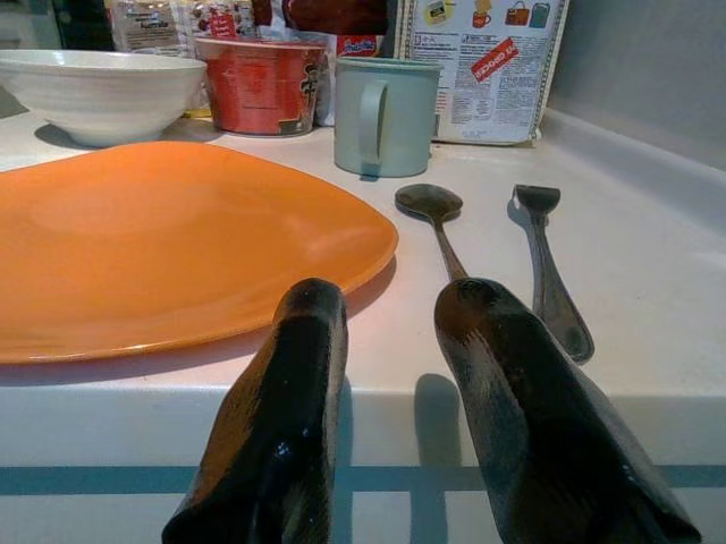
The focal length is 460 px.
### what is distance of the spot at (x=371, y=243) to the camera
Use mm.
Roughly 223 millimeters

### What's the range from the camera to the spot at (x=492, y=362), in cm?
Roughly 7.4 centimeters

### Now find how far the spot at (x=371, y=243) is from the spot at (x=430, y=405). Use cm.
Roughly 9.7 centimeters

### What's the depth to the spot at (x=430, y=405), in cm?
Roughly 14.6 centimeters

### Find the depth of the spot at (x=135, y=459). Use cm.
Roughly 14.1 centimeters

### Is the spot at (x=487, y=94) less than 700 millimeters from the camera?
Yes

